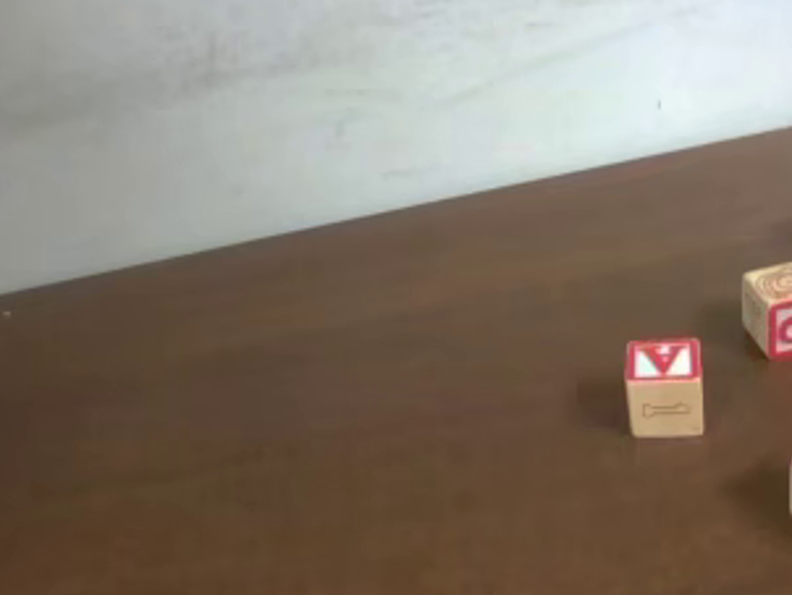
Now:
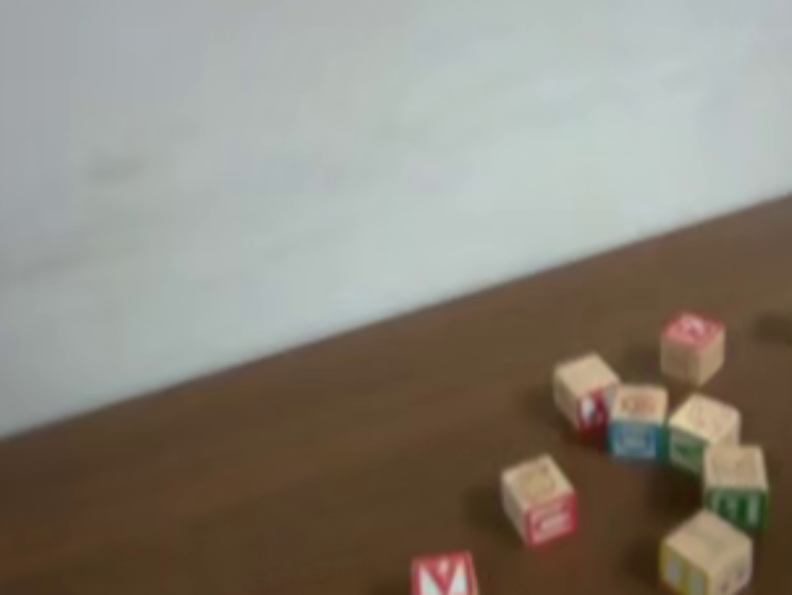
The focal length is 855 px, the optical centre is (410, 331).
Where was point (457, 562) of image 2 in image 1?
[681, 347]
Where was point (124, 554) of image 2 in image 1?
[320, 340]
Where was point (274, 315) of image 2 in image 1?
[498, 147]
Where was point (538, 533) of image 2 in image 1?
[784, 341]
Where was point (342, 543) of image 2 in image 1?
[548, 344]
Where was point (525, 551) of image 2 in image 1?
[766, 362]
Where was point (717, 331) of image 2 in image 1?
out of view
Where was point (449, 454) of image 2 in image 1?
[680, 275]
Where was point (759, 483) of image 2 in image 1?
out of view
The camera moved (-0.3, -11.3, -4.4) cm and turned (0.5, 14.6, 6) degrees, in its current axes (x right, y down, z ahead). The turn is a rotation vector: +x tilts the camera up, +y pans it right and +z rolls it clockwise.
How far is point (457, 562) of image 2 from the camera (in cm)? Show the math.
In image 1: (681, 347)
Lens distortion: small
Without the rotation = (681, 347) rotated by (-0.5, -14.6, -6) degrees = (456, 338)
Parallax in y = 338 - 562 = -224 px
Pixels from centre = 338 - 331 = 7 px
Depth = (focal length · move down - pixels from centre · move ahead) / parallax = (855 · (-11.3) - 7 · (-4.4)) / (-224) = (-9661.5 - (-30.8)) / (-224) = -9630.7 / (-224) = 43.0 cm
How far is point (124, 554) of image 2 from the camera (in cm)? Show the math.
In image 1: (320, 340)
Lens distortion: small
Without the rotation = (320, 340) rotated by (-0.5, -14.6, -6) degrees = (91, 370)
Parallax in y = 370 - 554 = -184 px
Pixels from centre = 370 - 331 = 39 px
Depth = (focal length · move down - pixels from centre · move ahead) / parallax = (855 · (-11.3) - 39 · (-4.4)) / (-184) = (-9661.5 - (-171.6)) / (-184) = -9489.9 / (-184) = 51.6 cm
